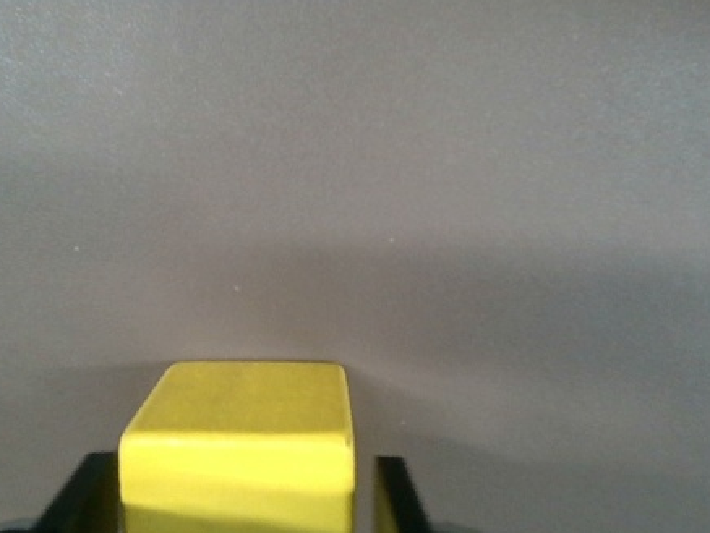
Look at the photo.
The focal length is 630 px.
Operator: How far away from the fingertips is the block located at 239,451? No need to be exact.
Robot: Distance from the claw tips to the block located at 239,451 is estimated at 4 cm.
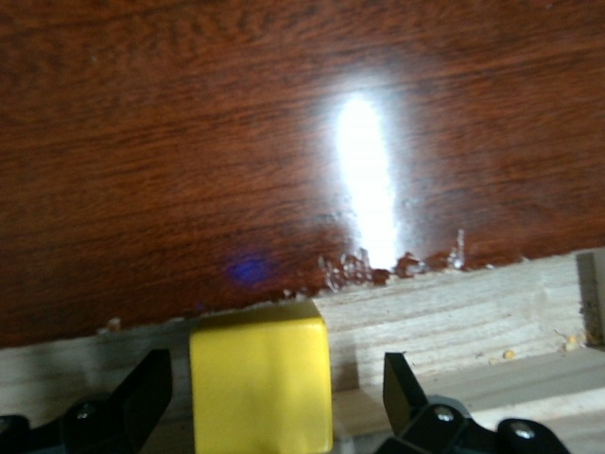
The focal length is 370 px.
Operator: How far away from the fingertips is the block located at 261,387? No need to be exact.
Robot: Distance from the claw tips to the block located at 261,387 is estimated at 3 cm.
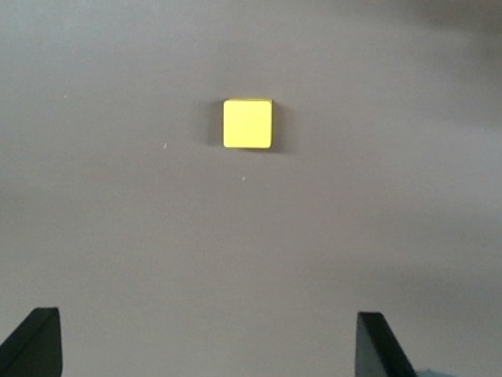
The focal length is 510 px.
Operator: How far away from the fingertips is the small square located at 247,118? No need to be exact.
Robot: Distance from the claw tips to the small square located at 247,118 is estimated at 38 cm.
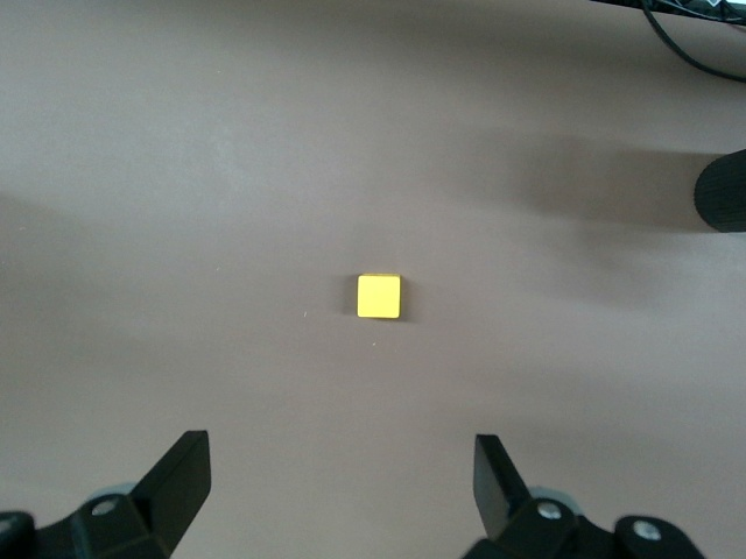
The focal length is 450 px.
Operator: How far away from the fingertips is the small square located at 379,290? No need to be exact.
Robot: Distance from the claw tips to the small square located at 379,290 is estimated at 38 cm.
